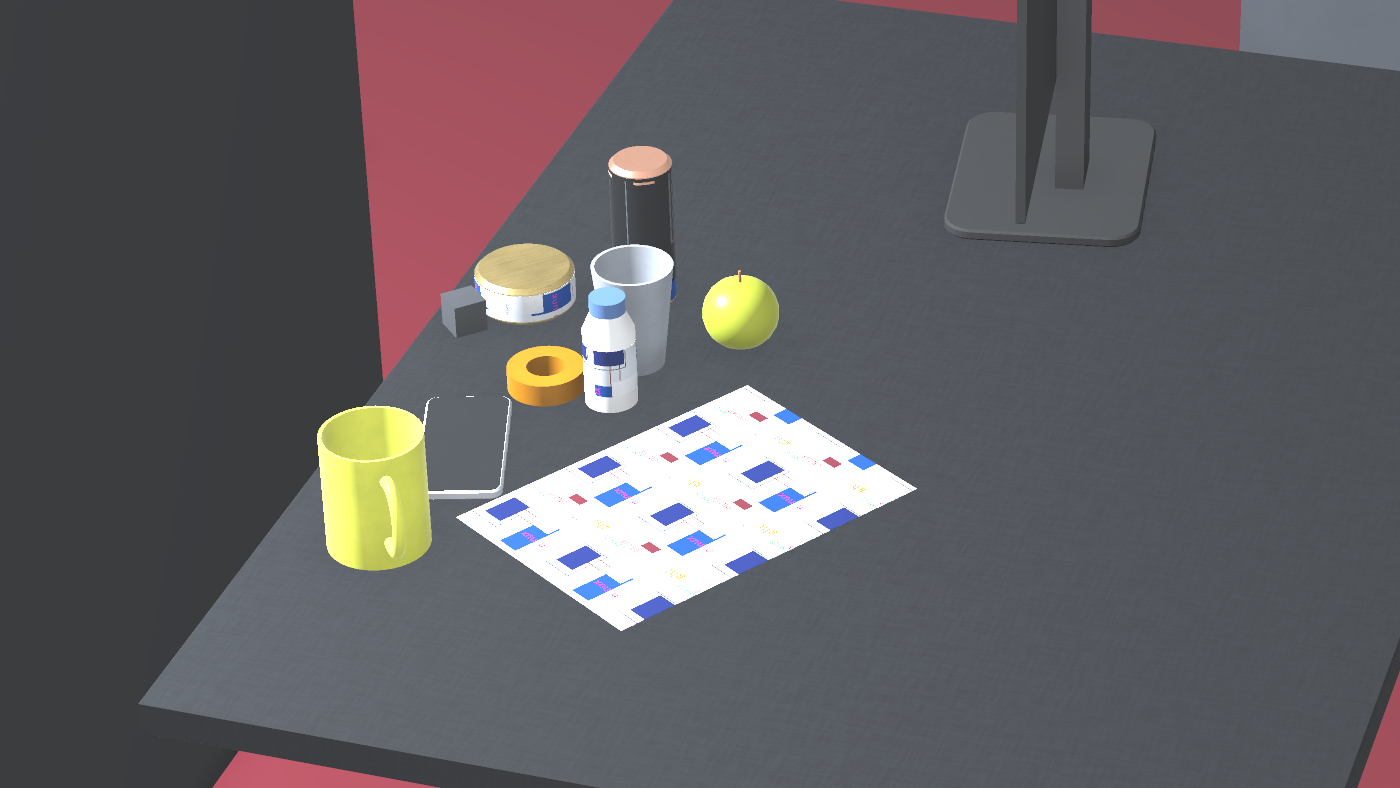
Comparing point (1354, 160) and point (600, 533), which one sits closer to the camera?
point (600, 533)

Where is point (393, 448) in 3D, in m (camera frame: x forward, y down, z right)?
(3.518, 0.042, -0.239)

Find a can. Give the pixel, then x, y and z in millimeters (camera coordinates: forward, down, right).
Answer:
[526, 283], at (3786, -93, -145)

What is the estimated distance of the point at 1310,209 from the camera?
3.92 metres

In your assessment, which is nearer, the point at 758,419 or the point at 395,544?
the point at 395,544

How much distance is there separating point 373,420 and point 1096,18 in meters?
2.47

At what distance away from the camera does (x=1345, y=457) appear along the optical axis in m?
3.58

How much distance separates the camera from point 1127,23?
18.987 ft

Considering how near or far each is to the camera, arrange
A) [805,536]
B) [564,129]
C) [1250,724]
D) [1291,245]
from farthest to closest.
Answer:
[564,129] > [1291,245] > [805,536] > [1250,724]

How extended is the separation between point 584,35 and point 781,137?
69.68 inches

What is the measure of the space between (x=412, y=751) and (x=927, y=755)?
0.37 meters

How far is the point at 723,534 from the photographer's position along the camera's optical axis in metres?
3.51

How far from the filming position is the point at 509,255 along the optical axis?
150.67 inches

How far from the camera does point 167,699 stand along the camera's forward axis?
3.35 metres

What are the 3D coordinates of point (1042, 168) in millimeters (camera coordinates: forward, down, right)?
(3980, -199, 302)

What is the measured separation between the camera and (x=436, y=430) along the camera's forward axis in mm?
3642

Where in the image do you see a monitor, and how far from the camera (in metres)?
[1075, 154], 3.928 metres

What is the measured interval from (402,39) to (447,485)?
2.31 metres

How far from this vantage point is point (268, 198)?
436.2 centimetres
